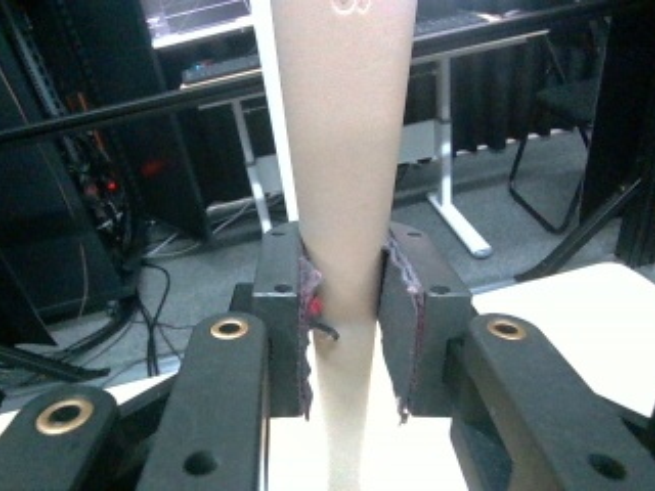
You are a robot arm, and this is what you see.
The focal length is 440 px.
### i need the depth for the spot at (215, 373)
0.2 feet

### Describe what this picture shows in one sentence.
A black robotic gripper has its padded jaws on either side of a tall, beige, tapered object above a white surface, with desks, cables and a chair in the background.

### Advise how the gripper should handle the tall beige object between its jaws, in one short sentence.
Close the jaws evenly on both sides and keep it upright so it doesn't tip.

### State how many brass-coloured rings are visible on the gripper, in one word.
Three

